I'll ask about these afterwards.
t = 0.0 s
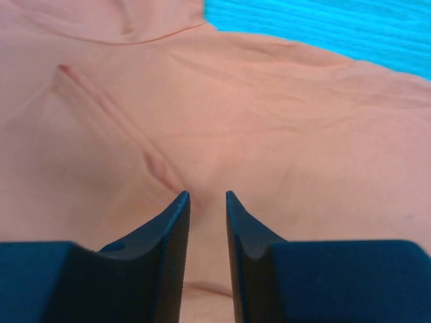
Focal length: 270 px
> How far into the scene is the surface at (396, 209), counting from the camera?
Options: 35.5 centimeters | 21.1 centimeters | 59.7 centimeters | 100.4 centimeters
21.1 centimeters
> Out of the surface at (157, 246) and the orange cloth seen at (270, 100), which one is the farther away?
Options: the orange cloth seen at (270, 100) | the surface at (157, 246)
the orange cloth seen at (270, 100)
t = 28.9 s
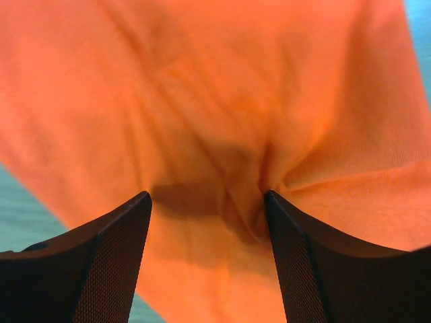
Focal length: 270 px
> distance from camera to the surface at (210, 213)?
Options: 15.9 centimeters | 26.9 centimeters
15.9 centimeters
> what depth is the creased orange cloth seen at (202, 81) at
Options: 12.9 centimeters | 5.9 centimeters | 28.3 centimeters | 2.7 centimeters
12.9 centimeters
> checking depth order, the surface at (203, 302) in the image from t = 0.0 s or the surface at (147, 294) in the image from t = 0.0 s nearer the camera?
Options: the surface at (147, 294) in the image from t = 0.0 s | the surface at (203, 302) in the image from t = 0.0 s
the surface at (147, 294) in the image from t = 0.0 s
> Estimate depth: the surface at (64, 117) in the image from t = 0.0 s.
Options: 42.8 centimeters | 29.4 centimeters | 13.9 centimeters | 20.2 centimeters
20.2 centimeters
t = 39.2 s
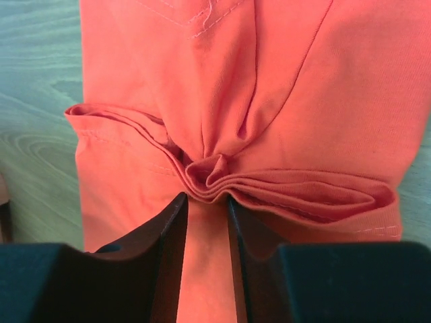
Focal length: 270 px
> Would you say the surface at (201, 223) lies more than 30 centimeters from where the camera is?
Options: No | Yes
No
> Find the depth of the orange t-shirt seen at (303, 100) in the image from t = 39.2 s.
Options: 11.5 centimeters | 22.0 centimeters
11.5 centimeters
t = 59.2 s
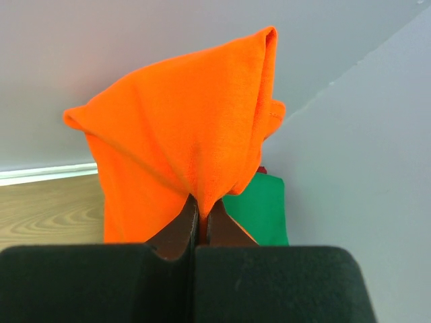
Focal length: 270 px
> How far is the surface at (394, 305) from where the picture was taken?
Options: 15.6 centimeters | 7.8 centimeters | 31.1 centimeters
31.1 centimeters
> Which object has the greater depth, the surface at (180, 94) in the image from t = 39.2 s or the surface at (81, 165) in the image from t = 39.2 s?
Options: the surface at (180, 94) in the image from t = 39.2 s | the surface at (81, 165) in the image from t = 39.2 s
the surface at (81, 165) in the image from t = 39.2 s
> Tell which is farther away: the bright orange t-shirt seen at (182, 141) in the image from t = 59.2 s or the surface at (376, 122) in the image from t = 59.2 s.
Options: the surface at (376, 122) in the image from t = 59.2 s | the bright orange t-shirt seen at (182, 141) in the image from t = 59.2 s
the surface at (376, 122) in the image from t = 59.2 s
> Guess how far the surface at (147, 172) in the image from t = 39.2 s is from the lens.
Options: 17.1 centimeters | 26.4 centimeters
17.1 centimeters
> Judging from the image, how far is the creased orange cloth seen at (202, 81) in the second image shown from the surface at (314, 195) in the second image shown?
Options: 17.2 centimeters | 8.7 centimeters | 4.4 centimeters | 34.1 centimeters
8.7 centimeters
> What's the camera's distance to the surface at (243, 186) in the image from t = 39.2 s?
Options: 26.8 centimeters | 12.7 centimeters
12.7 centimeters
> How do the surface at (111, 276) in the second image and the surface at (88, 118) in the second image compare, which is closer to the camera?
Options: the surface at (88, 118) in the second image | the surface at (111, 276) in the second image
the surface at (111, 276) in the second image
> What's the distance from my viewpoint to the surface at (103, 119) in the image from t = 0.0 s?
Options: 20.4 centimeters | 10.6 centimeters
20.4 centimeters
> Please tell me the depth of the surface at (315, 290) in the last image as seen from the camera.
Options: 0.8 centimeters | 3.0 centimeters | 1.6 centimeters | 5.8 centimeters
3.0 centimeters
